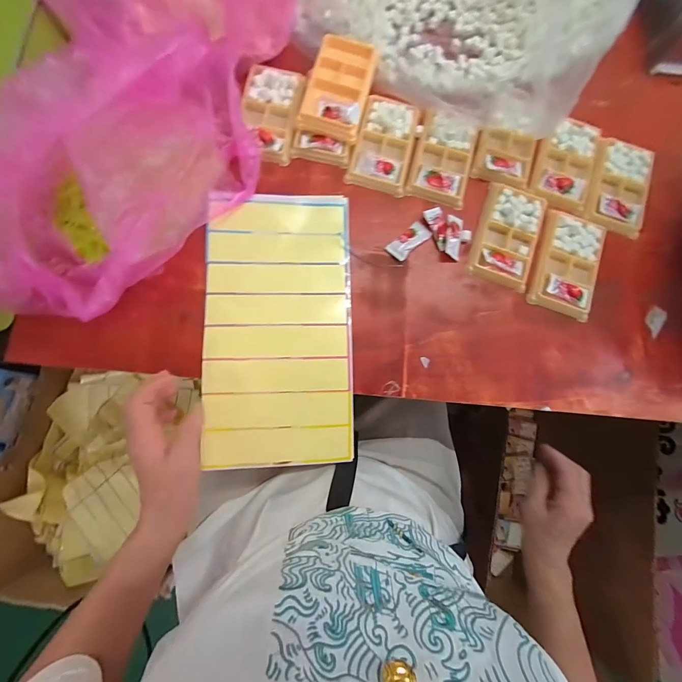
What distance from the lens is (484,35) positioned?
486mm

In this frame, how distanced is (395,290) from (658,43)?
56.5cm

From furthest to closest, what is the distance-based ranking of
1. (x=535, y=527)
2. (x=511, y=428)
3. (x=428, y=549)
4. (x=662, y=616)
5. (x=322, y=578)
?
(x=511, y=428) > (x=662, y=616) > (x=535, y=527) > (x=428, y=549) > (x=322, y=578)

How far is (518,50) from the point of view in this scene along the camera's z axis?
1.553 feet

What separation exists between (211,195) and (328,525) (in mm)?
399

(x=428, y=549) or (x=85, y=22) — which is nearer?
(x=428, y=549)

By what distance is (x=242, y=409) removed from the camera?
388 mm

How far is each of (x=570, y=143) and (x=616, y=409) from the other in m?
0.36

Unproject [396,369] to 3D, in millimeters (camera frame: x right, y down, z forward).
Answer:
(68, 35, 403)

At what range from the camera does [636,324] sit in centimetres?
43.3

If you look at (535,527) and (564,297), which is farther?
(564,297)

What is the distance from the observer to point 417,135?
0.46 m

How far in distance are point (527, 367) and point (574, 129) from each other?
0.35 meters

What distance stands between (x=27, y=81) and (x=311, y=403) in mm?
436

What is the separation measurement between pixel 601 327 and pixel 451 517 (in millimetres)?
325

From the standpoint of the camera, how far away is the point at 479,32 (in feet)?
1.60

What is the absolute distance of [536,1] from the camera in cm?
46.1

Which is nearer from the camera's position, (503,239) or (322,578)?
(322,578)

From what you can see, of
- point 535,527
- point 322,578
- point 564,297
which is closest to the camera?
point 322,578

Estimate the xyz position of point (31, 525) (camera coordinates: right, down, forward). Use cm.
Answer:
(-70.9, 42.3, 75.7)

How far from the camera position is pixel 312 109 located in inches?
17.06

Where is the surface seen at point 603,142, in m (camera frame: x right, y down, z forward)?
(0.366, -0.277, 0.461)

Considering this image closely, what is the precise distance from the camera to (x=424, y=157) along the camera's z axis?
44.7 centimetres
